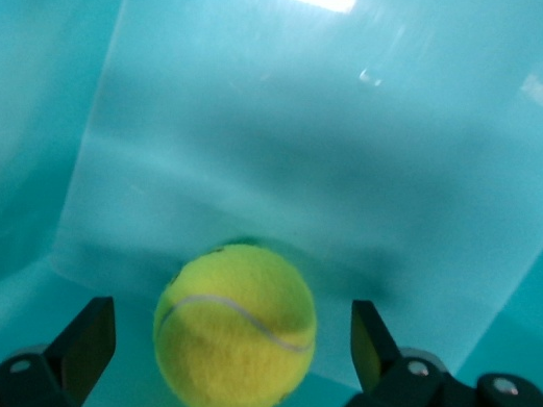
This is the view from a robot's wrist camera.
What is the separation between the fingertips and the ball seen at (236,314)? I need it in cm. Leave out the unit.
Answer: 1.2
